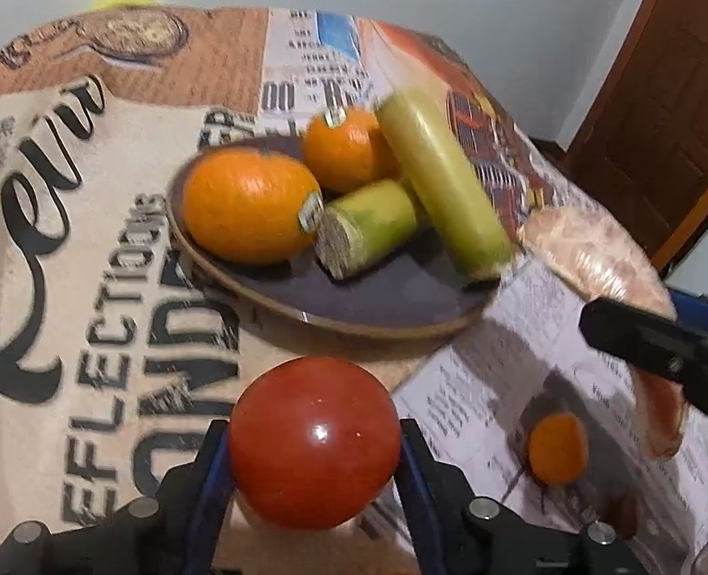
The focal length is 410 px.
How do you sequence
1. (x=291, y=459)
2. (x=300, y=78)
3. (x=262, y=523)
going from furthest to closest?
(x=300, y=78) → (x=262, y=523) → (x=291, y=459)

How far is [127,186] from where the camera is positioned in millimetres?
222

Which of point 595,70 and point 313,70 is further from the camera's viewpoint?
point 595,70

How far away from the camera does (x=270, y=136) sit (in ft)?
0.897

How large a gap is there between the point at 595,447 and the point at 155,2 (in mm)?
1300

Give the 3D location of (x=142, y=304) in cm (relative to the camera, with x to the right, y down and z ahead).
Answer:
(-9.5, 0.6, 16.7)

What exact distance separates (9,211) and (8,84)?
20.7cm

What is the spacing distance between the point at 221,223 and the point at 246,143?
0.128 m

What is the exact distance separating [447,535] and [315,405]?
0.043 metres

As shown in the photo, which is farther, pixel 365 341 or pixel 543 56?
pixel 543 56

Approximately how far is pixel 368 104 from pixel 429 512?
36.2cm

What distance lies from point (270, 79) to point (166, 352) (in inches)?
12.40

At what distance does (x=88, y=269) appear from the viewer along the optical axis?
17.1 cm

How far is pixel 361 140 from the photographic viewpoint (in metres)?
0.229

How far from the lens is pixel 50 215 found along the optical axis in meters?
0.185

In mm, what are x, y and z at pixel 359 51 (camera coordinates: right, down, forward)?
(12, -274, 418)

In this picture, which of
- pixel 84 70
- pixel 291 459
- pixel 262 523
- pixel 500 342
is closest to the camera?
pixel 291 459

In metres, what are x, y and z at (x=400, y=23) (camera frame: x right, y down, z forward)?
(0.182, -0.925, 1.210)

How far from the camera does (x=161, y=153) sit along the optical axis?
254 millimetres

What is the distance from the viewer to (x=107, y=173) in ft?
0.737

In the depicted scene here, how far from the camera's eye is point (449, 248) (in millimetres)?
209

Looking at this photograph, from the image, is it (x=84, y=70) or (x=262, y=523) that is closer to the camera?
(x=262, y=523)

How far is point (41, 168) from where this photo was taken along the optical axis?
188 millimetres
